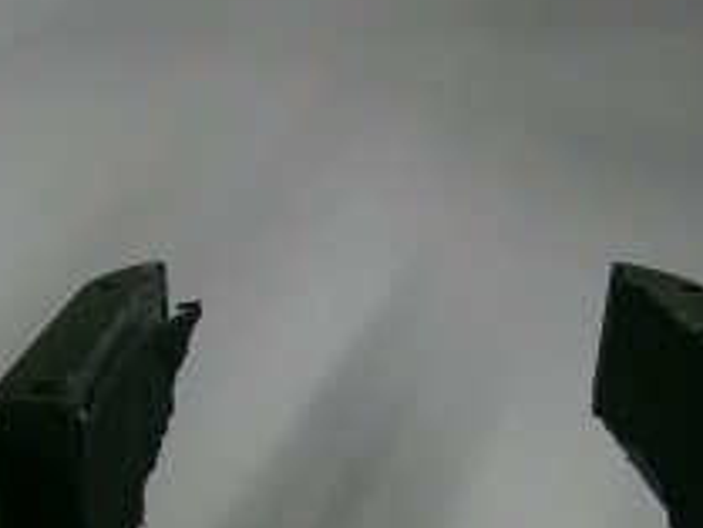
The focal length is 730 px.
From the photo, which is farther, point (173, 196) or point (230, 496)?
point (173, 196)

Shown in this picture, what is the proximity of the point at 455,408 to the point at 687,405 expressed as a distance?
0.330 feet

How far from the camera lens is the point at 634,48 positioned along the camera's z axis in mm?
262

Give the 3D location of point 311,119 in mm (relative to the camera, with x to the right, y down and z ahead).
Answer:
(-12, -44, 222)

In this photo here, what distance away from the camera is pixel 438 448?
6.90 inches

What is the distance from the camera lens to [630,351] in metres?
0.095

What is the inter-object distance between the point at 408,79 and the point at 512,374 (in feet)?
0.339

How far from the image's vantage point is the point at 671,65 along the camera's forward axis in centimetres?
26.0

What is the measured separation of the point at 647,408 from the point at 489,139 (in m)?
0.148

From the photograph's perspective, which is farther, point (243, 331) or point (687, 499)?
point (243, 331)

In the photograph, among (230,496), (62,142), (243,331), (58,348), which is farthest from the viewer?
(62,142)

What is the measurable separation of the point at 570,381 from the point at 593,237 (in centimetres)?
4.8

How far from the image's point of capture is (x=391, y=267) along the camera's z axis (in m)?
0.199

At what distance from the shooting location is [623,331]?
9.7 cm

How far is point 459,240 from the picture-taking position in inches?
8.17

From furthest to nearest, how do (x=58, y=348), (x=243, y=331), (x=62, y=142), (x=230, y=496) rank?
(x=62, y=142) > (x=243, y=331) > (x=230, y=496) > (x=58, y=348)

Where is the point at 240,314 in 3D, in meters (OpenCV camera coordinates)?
(-0.028, 0.013, 0.185)

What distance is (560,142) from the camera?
0.763ft

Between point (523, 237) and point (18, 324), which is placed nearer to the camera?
point (18, 324)

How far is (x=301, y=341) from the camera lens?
0.184 metres

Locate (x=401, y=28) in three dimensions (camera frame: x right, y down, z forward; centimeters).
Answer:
(1.7, -8.0, 24.9)

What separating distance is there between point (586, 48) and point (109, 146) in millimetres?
165
